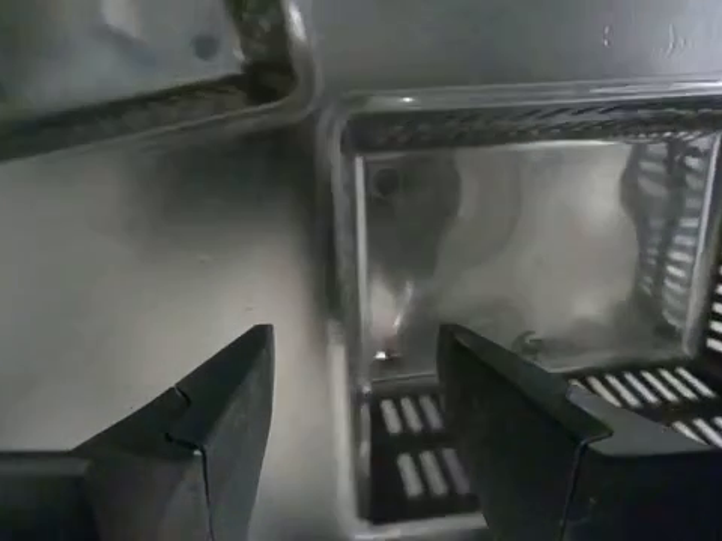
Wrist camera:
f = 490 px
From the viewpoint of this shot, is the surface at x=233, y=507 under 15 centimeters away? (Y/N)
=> Y.
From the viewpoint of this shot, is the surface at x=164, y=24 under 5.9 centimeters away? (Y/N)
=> N.
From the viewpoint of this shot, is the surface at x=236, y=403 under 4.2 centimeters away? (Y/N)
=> N.
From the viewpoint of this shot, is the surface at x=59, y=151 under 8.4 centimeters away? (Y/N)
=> N.
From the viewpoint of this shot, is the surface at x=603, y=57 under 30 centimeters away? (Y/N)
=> Y.
